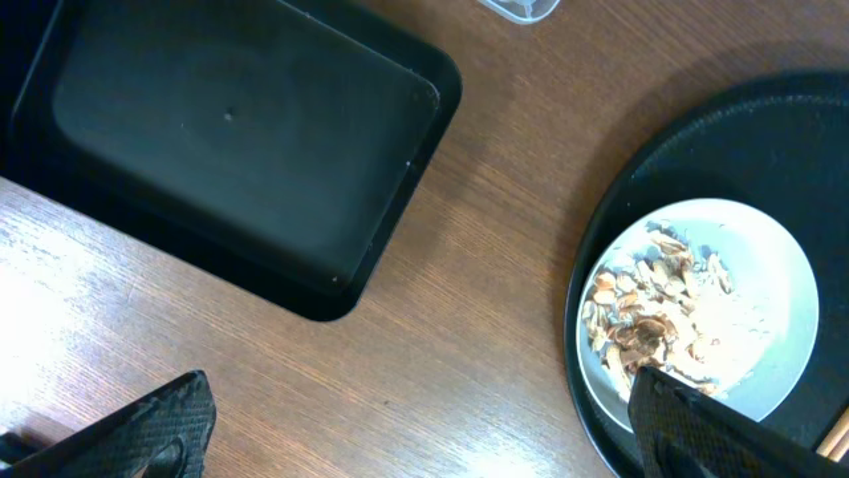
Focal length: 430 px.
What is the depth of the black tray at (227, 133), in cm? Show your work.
Actual size ≈ 25.8 cm
Edge pixels: (46, 28), (410, 199)
Apparent size = √((410 − 46)² + (199 − 28)²) = 402 px
Distance from the camera = focal length × actual size / apparent size = 430 × 25.8 / 402 = 27.6 cm
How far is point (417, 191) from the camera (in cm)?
30.9
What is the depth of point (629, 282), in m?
0.317
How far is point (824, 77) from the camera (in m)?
0.316
